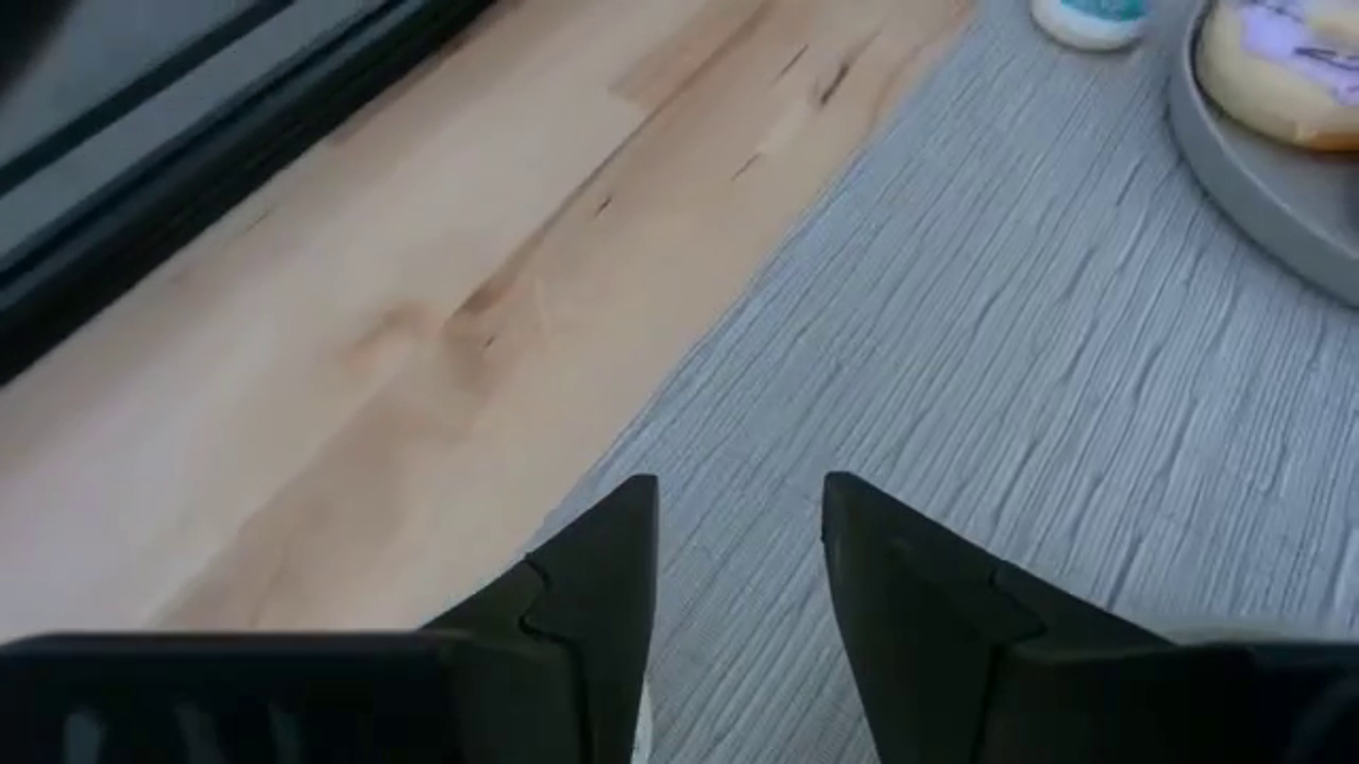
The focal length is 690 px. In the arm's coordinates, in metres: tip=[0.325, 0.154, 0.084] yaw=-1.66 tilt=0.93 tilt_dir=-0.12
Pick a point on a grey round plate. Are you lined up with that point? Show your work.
Grey round plate: at (1285, 189)
Going straight down, the gripper lands at: (713, 638)
Gap right in the picture ≈ 0.212 m
Gap up in the picture ≈ 0.155 m
Picture right, in the arm's axes = (cos(yaw), sin(yaw)) = (cos(-1.66), sin(-1.66)) = (-0.089, -0.996)
Picture up, in the arm's axes = (-sin(yaw), cos(yaw)) = (0.996, -0.089)
Move = gap right × picture right + gap up × picture up = 0.212 × (-0.089, -0.996) + 0.155 × (0.996, -0.089) = (0.136, -0.225) m
Target = tip + move = (0.325, 0.154) + (0.136, -0.225) = (0.461, -0.071) m
Length of the move = √(0.136² + (-0.225)²) = 0.263 m
Lined up (within 0.02 m)? 0.263 ≥ 0.02, so no
